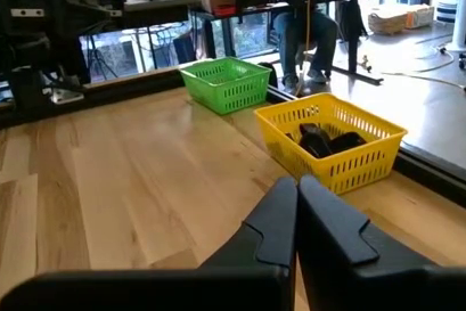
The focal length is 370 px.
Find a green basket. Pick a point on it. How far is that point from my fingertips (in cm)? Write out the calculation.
Where the fingertips would meet: pixel (299, 191), depth ≈ 10.9 cm
Green basket: pixel (237, 81), depth ≈ 59.3 cm
Forward = object depth − fingertip depth = 59.3 − 10.9 = 48.4 cm
Right of the fingertips ≈ -5.3 cm
Down from the fingertips ≈ -9.3 cm
Total distance = √(forward² + right² + down²) = √(48.4² + (-5.3)² + (-9.3)²) = 49.6 cm
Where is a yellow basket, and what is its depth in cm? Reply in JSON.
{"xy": [359, 166], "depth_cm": 37.4}
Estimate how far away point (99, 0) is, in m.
0.578
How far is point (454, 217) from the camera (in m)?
0.339
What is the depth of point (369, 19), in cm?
467.7
